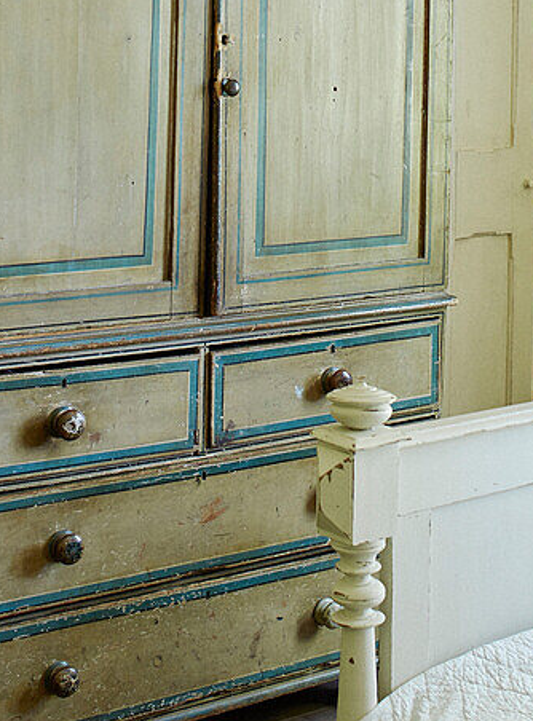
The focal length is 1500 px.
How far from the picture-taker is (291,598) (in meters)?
3.00

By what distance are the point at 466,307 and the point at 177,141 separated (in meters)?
1.24

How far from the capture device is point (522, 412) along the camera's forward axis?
204cm

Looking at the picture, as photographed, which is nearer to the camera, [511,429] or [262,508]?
[511,429]

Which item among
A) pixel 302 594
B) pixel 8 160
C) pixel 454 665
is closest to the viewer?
pixel 454 665

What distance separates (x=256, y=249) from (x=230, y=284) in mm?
88

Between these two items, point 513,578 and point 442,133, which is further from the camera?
point 442,133

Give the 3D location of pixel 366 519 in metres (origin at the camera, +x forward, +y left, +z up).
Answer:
(1.86, -0.12, -0.19)

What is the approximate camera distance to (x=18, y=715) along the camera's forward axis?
2.68 metres

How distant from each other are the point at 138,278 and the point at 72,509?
43 centimetres

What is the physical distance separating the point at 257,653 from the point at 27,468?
0.65 m

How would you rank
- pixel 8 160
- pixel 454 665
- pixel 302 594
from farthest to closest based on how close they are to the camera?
pixel 302 594, pixel 8 160, pixel 454 665

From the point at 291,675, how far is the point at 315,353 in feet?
2.09

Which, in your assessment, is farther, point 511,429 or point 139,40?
point 139,40

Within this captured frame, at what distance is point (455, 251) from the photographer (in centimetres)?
369

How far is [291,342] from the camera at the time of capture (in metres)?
2.93

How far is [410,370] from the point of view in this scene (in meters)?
3.13

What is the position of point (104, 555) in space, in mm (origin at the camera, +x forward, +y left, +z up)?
(2735, 291, -348)

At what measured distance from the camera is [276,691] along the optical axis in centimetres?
302

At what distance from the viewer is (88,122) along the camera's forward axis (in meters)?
2.61

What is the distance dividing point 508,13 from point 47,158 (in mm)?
1569

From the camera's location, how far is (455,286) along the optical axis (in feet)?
12.2

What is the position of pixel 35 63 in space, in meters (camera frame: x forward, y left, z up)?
(2.54, 0.40, 0.51)
